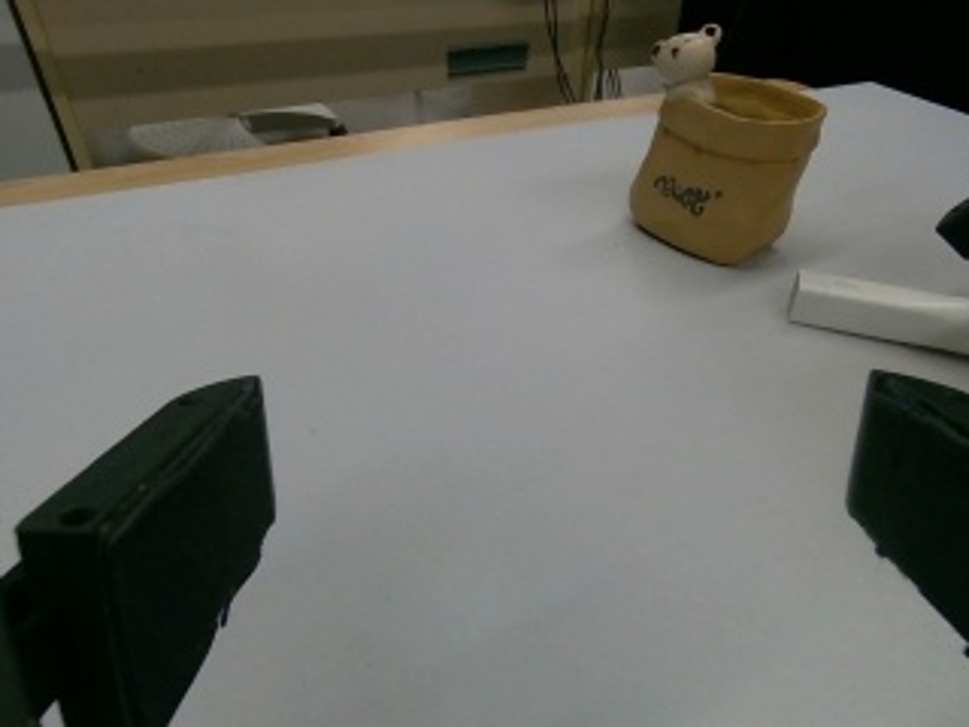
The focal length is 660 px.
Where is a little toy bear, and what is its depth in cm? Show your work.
Position in the image: (685, 53)
Edge pixels: (651, 57), (712, 63)
Apparent size = √((712 - 651)² + (63 - 57)²) = 61 px
True size ≈ 2.8 cm
Distance from the camera = focal length × true size / apparent size = 660 × 2.8 / 61 = 30.3 cm
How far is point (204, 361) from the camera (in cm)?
26.7
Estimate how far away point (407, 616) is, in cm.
18.2
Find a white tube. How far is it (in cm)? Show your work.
Position in the image: (867, 310)
Edge pixels: (898, 339), (908, 289)
Apparent size = √((908 - 898)² + (339 - 289)²) = 51 px
True size ≈ 2.3 cm
Distance from the camera = focal length × true size / apparent size = 660 × 2.3 / 51 = 29.8 cm
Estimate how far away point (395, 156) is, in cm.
44.5
